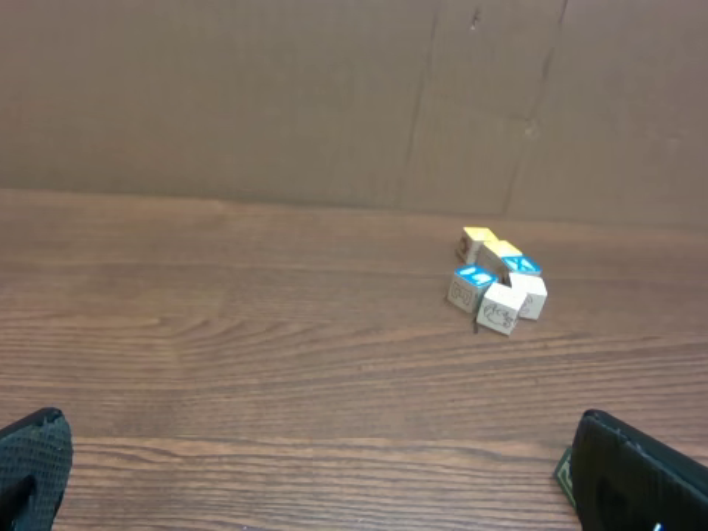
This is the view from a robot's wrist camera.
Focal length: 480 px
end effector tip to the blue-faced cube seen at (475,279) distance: 36.4 centimeters.
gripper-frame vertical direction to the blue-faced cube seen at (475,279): Down.
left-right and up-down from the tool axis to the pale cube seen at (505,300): 16.0 centimeters right and 13.1 centimeters down.
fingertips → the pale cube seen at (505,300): 34.8 centimeters.
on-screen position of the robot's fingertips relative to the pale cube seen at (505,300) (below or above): Below.
